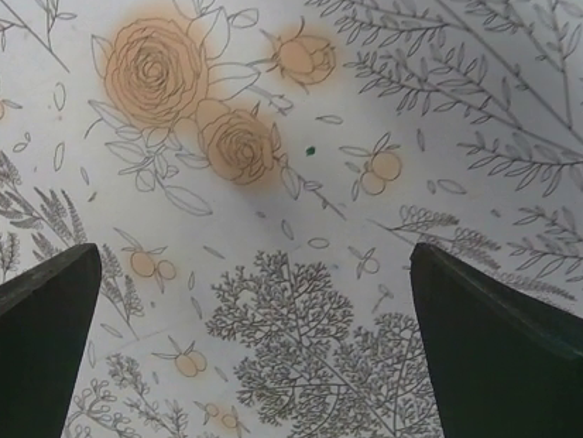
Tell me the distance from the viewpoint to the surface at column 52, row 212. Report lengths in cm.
23.0
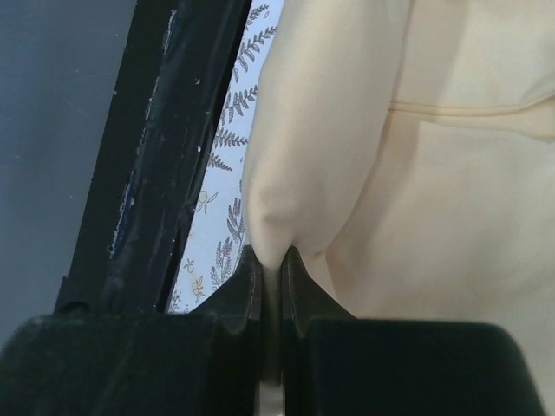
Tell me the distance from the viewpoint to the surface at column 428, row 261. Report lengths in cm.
15.8
